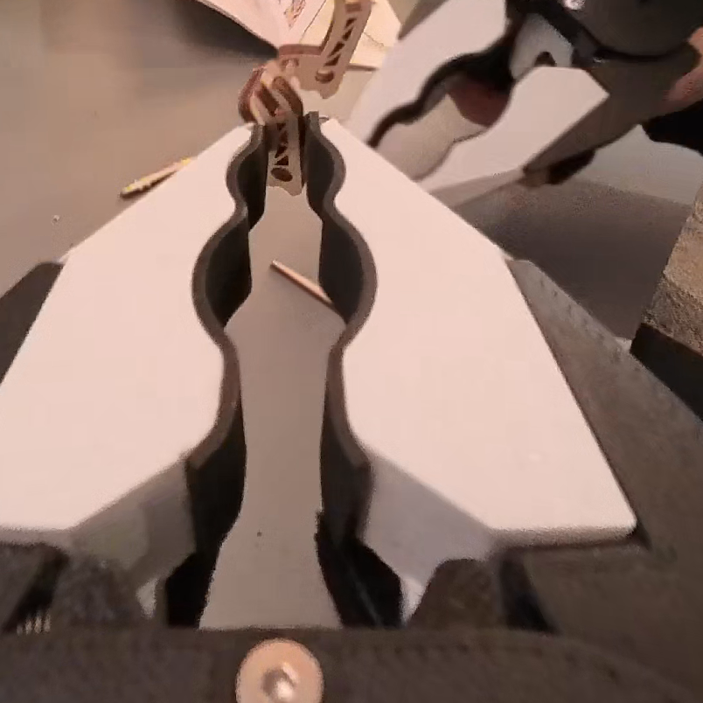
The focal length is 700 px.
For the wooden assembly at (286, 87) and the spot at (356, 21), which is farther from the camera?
the spot at (356, 21)
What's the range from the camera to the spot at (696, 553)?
7.0 centimeters
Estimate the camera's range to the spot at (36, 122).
28.1 centimeters
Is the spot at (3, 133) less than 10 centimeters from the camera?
no
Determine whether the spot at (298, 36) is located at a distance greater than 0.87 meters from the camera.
no
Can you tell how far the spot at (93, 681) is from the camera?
5.4 centimeters
